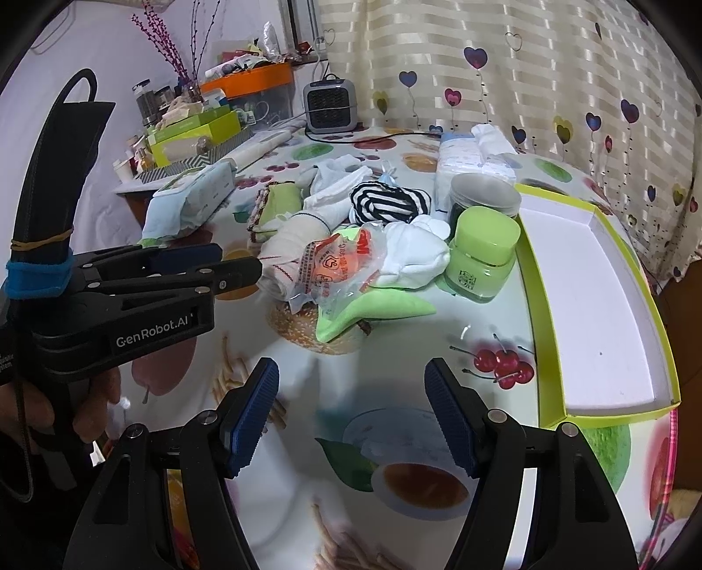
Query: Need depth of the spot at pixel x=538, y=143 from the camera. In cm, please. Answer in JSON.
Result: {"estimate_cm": 49.2}
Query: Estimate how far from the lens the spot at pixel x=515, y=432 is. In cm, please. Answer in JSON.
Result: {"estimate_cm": 6.4}
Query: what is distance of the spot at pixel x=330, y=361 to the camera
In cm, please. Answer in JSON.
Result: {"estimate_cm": 18.4}
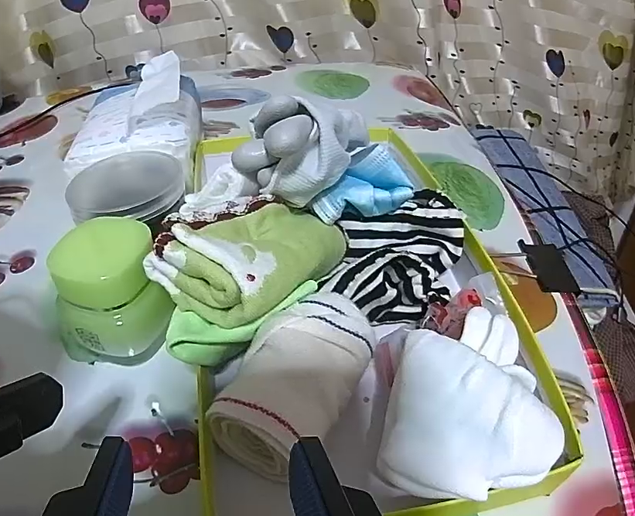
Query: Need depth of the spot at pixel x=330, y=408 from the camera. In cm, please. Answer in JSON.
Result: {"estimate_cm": 16.7}
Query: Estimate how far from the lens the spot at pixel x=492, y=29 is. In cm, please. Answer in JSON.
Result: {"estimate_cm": 70.2}
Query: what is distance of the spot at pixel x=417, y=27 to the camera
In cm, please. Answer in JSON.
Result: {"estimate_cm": 66.4}
